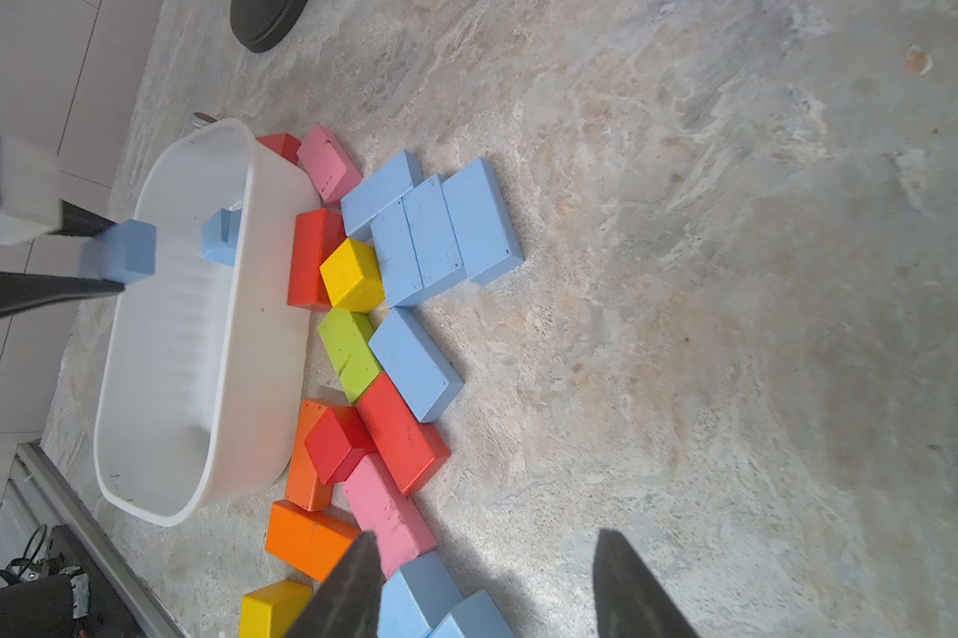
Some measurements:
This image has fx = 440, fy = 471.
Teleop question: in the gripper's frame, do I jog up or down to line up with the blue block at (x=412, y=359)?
Down.
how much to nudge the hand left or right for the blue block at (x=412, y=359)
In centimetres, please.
Left by 4.5 centimeters.
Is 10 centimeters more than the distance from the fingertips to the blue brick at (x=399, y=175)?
No.
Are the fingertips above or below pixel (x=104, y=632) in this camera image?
Above.
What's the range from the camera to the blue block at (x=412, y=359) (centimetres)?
25.2 centimeters.
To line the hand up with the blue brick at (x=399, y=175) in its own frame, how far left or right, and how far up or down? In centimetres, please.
Left by 5.9 centimeters, then up by 2.9 centimeters.
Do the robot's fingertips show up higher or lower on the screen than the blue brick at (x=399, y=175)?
Lower.
